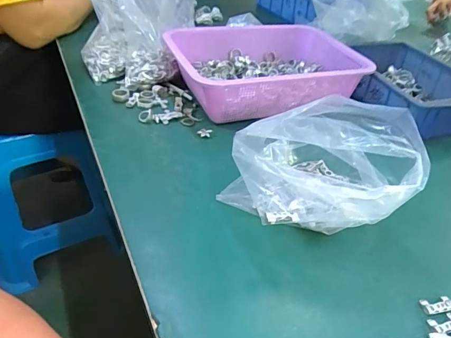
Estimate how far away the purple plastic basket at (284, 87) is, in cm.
64.8
